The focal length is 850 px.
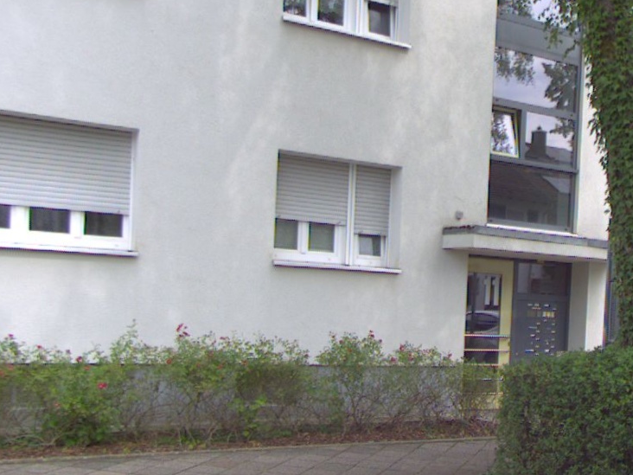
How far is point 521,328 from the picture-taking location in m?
12.4

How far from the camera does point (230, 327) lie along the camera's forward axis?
1013 centimetres

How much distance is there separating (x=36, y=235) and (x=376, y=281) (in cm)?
405

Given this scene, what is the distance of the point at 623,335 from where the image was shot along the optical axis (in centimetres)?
589

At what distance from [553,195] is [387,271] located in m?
3.33

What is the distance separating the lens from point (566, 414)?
553cm

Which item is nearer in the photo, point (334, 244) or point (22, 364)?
point (22, 364)

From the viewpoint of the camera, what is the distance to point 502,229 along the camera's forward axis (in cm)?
1184

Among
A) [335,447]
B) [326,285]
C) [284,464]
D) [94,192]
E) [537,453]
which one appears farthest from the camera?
[326,285]

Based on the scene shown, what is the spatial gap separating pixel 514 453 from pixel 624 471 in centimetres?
98

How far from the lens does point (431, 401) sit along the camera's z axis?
9793 millimetres

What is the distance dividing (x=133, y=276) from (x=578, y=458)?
5.59 meters

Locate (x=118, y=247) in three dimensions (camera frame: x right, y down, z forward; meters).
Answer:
(-2.21, 0.13, 9.88)

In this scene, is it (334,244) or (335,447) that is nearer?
(335,447)

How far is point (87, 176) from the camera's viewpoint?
9.78m

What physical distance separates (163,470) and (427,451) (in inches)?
108

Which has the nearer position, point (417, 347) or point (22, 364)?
point (22, 364)

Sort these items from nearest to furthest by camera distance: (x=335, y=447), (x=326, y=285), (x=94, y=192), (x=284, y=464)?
(x=284, y=464)
(x=335, y=447)
(x=94, y=192)
(x=326, y=285)

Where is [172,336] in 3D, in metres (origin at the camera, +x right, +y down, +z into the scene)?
(-1.60, 1.07, 9.72)

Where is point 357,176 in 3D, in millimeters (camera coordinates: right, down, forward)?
(549, -757, 11212)

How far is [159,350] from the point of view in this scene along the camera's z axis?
8734mm

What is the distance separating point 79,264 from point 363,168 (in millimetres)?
3804

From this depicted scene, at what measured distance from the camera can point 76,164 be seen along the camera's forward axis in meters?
9.76
